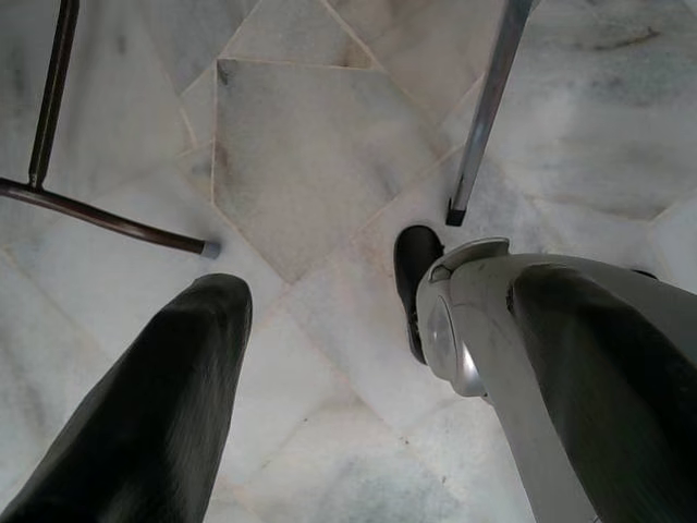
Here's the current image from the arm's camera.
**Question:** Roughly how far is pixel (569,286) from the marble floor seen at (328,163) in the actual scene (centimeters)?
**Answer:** 55.2 cm.

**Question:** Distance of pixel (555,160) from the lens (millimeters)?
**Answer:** 588 mm.

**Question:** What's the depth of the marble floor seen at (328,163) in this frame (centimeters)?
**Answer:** 61.4 cm.

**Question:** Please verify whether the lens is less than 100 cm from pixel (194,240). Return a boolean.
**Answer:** True

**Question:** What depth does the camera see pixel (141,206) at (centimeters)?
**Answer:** 64.0 cm.

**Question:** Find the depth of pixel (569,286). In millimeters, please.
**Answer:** 85 mm.

